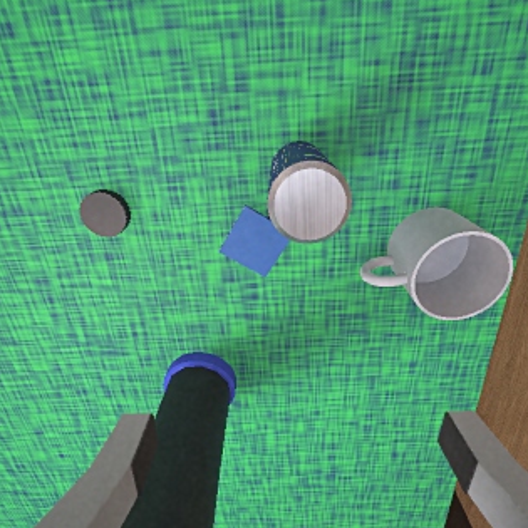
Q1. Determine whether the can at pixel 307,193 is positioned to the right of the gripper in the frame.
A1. yes

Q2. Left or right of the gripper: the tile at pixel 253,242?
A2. Left, no doubt.

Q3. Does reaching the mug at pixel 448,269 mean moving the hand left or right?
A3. Right, no doubt.

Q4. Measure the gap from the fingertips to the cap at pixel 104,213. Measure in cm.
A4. 31.1 cm from the fingertips.

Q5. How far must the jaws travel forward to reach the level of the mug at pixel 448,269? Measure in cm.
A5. Something like 26.4 cm.

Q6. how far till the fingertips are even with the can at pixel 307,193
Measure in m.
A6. 0.134 m.

